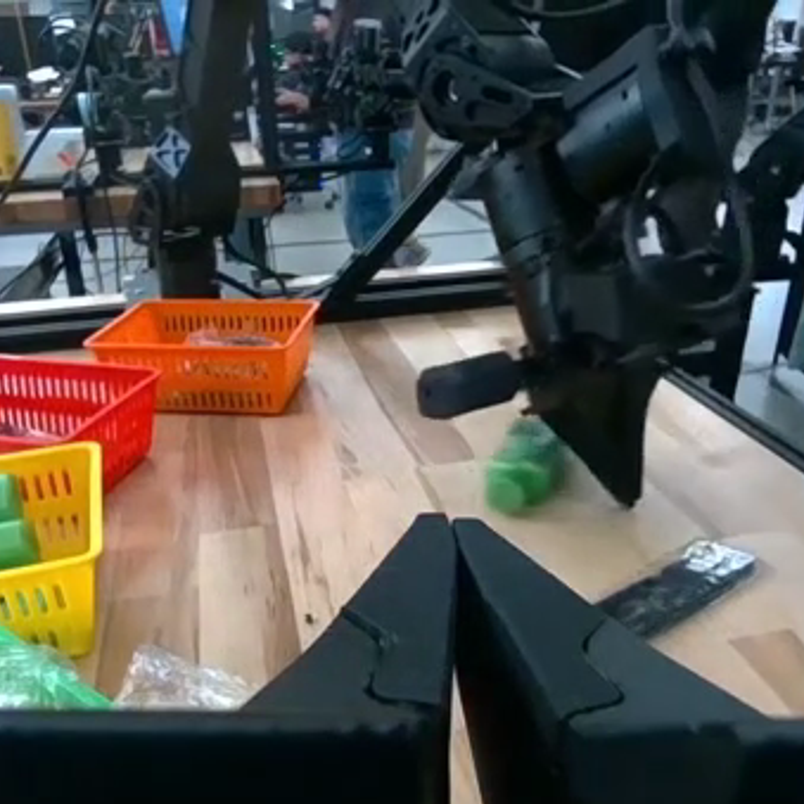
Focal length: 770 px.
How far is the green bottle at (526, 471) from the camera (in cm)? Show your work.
Physical span ≈ 4.6 cm
Opposite edges: (497, 453), (556, 489)
Span in the image = √((556 − 497)² + (489 − 453)²) = 69 px
Distance = focal length × physical span / span in the image = 770 × 4.6 / 69 = 51.3 cm
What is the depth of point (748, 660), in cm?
36.5
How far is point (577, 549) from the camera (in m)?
0.464
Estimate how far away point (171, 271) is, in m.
0.720
